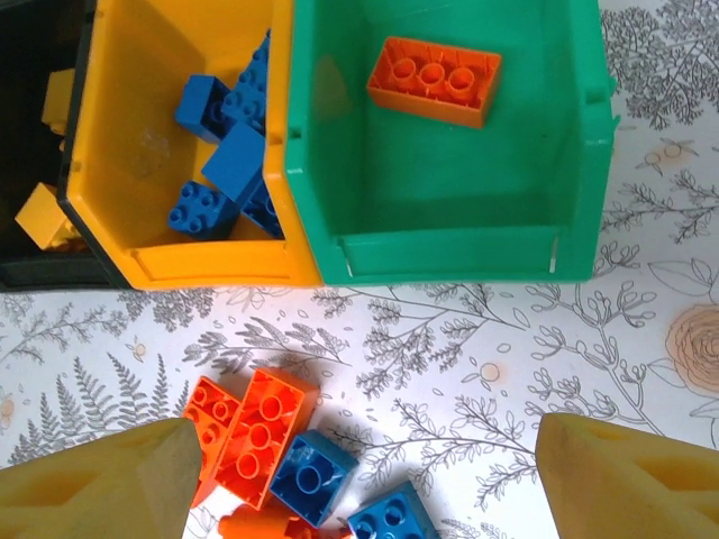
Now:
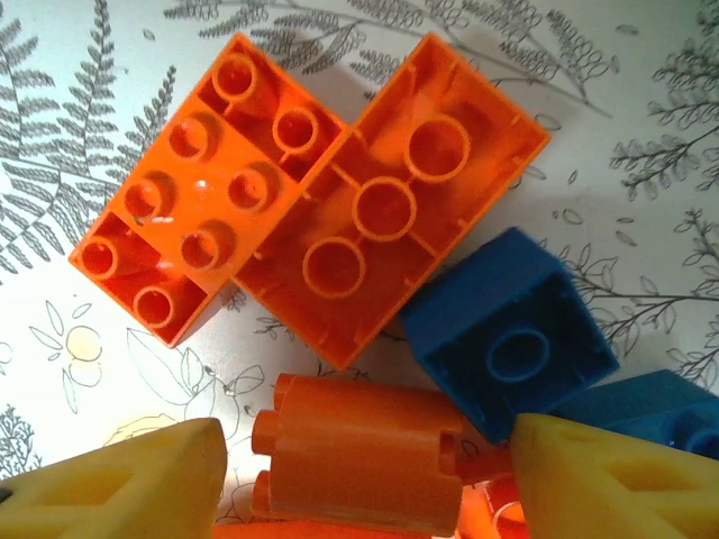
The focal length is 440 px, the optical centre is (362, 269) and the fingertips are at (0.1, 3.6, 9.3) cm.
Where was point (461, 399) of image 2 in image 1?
[293, 506]
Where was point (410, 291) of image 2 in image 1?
[274, 467]
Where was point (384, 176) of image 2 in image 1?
[257, 422]
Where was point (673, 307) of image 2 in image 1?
[402, 447]
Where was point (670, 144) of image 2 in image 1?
[378, 371]
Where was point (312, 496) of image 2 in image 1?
out of view
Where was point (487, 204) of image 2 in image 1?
[288, 422]
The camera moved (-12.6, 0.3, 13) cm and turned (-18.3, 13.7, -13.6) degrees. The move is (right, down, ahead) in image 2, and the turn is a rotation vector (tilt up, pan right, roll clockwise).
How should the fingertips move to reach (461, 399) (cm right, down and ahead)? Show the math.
Same point in image 1: (293, 506)
Lens distortion: small
Corrected for the turn = (293, 506) rotated by (18.3, -13.7, 13.6) degrees = (155, 325)
Disparity in x = 155 - 461 = -306 px
Pixels from centre = 155 - 362 = -207 px
Depth = (focal length * move right - pixels from centre * move ahead) / disparity = (440 * (-12.6) - (-207) * 13) / (-306) = (-5544 - (-2691)) / (-306) = -2853 / (-306) = 9.3 cm
Right of the camera = (x - centre x) * depth / focal length = (461 - 362) * 9.3 / 440 = 2.1 cm
Down from the camera = (y - centre y) * depth / focal length = (399 - 269) * 9.3 / 440 = 2.7 cm
Offset = (right, down, depth) - fingertips = (2.1, 2.7, 9.3) - (0.1, 3.6, 9.3) = (2.0, -0.9, 0.0) cm
If I closed now, would that point be between the fingertips? yes
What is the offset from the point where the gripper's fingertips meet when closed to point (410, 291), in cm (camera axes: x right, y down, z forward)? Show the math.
Same point in image 1: (274, 467)
Lens distortion: small
Corrected for the turn = (274, 467) rotated by (18.3, -13.7, 13.6) degrees = (140, 287)
Disparity in x = 140 - 410 = -270 px
Pixels from centre = 140 - 362 = -222 px
Depth = (focal length * move right - pixels from centre * move ahead) / disparity = (440 * (-12.6) - (-222) * 13) / (-270) = (-5544 - (-2886)) / (-270) = -2658 / (-270) = 9.8 cm
Right of the camera = (x - centre x) * depth / focal length = (410 - 362) * 9.8 / 440 = 1.1 cm
Down from the camera = (y - centre y) * depth / focal length = (291 - 269) * 9.8 / 440 = 0.5 cm
Offset = (right, down, depth) - fingertips = (1.1, 0.5, 9.8) - (0.1, 3.6, 9.3) = (1.0, -3.1, 0.5) cm
If I closed now, would that point be between the fingertips? no
